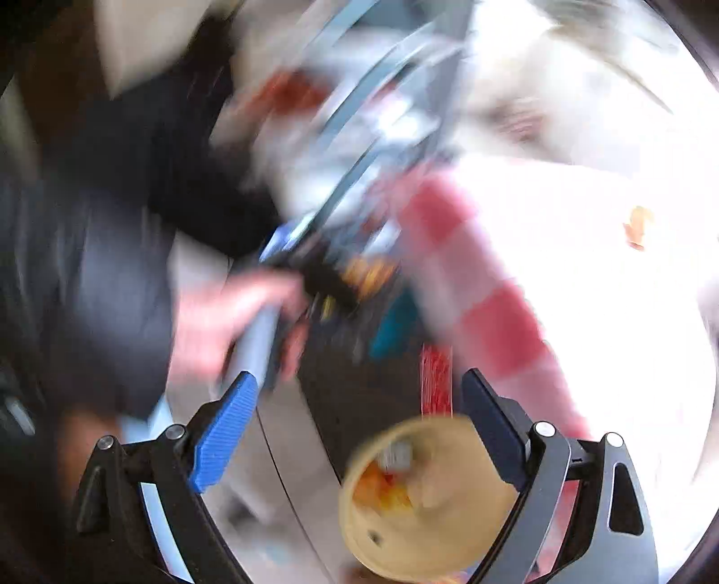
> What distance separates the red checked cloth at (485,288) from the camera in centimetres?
15.1
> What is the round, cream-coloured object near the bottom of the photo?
It looks like a round basin or bin with a few small things inside.
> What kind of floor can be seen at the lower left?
It is a pale floor with dark lines, like tiles.
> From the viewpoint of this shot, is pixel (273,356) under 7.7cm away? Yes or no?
no
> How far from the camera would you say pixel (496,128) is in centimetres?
116.4
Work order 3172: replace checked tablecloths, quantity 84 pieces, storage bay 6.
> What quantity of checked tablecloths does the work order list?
The work order lists 84 pieces.
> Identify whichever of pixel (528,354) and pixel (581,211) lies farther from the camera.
pixel (581,211)
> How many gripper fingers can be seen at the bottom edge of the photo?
Two
